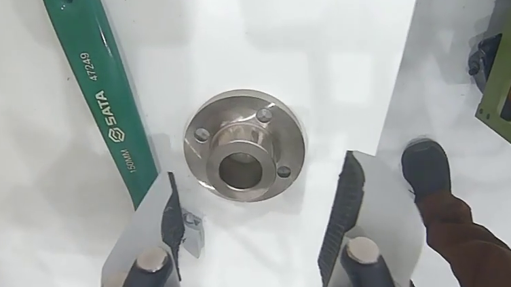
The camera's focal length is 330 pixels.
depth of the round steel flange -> 13.8 centimeters
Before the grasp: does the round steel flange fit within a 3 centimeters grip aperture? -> Nope
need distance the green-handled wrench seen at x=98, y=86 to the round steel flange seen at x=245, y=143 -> 6.6 centimeters
